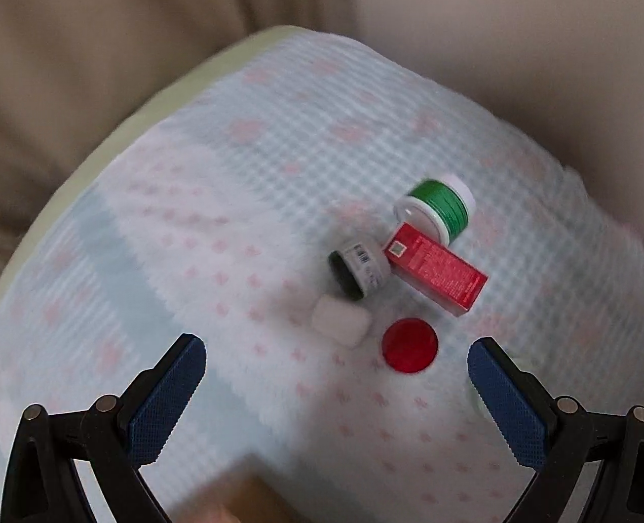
Point <448, 120> appears at a camera distance of 0.353 m.
In this image, the depth of point <434, 134> is roughly 0.346 m.
Of point <434, 198> and point <163, 392>, the one in front from the camera's view is point <163, 392>.
In camera coordinates, point <457, 416> has a depth of 0.242 m.
Between point <122, 253> and point <470, 213>, the object deeper in the scene is point <122, 253>.
Point <448, 120> and point <434, 134> sit about 0.037 m from each other.
The estimated distance from point <470, 213> to point <434, 198> is 0.040 m.
